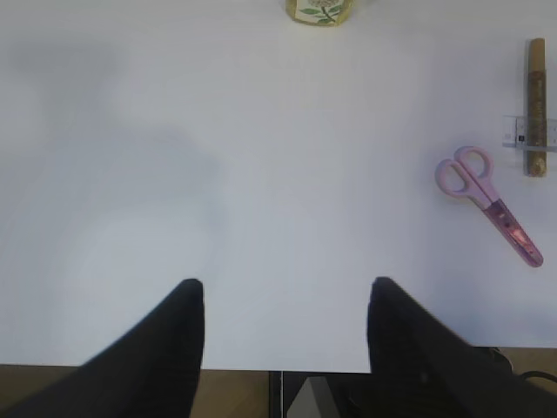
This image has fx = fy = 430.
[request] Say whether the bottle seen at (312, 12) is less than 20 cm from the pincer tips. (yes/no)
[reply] no
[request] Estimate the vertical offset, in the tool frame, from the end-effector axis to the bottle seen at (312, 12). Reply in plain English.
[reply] The up/down move of the end effector in its own frame that lines it up with the bottle seen at (312, 12) is 0.087 m up.
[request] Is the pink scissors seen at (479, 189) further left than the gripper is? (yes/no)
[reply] no
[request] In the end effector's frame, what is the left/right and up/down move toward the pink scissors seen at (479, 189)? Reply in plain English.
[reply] To center the pink scissors seen at (479, 189) on the tool axis, the gripper moves 0.178 m to the right and 0.063 m down.
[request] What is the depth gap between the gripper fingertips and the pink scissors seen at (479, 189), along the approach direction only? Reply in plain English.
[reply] The approach depth from the fingertips to the pink scissors seen at (479, 189) is about 0.268 m.
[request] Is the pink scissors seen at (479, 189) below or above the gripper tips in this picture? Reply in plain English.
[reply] The pink scissors seen at (479, 189) appears above the gripper tips in the picture.
